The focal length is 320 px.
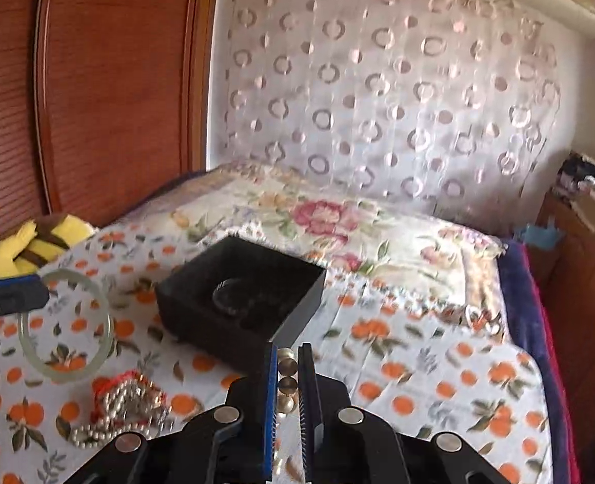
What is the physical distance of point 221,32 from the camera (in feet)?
6.306

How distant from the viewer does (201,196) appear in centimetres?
114.8

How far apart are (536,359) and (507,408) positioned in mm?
626

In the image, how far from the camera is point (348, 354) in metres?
0.302

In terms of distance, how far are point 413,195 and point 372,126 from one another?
53.7 cm

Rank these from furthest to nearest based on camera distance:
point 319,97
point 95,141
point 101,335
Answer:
1. point 319,97
2. point 95,141
3. point 101,335

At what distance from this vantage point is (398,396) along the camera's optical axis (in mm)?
259

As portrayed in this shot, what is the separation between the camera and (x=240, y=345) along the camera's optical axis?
0.814 feet

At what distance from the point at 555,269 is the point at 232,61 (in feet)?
8.229

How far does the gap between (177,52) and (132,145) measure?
0.455 meters

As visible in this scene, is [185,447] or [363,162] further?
[363,162]

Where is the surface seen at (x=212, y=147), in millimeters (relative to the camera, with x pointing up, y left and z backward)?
(759, 663, -2373)

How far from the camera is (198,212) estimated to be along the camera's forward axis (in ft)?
3.459

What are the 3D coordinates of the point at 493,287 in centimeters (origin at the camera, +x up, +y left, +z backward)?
(-13.9, -68.6, -94.2)

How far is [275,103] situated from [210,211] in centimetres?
132.2

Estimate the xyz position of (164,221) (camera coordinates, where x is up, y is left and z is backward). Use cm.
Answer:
(7.0, 41.1, -92.4)

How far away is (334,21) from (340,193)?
1.251m

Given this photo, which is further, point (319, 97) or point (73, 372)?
point (319, 97)

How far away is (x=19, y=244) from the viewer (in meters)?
0.460

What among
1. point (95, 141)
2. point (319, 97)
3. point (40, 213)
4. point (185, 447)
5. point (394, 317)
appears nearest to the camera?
point (185, 447)

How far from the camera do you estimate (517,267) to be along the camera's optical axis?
1.044m

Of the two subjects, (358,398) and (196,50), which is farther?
(196,50)

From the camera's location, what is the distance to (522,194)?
1.703m
